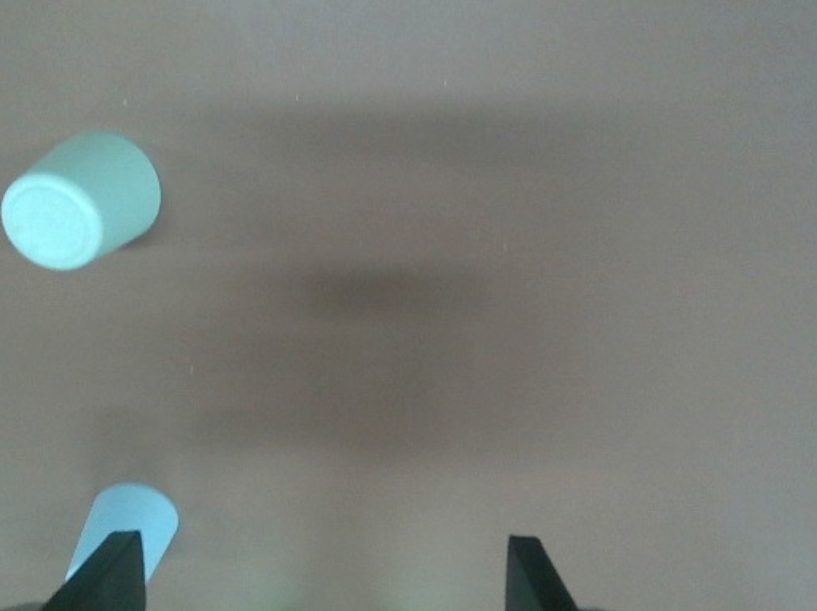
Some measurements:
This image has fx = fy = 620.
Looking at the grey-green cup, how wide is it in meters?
0.07
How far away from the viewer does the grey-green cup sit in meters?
0.33
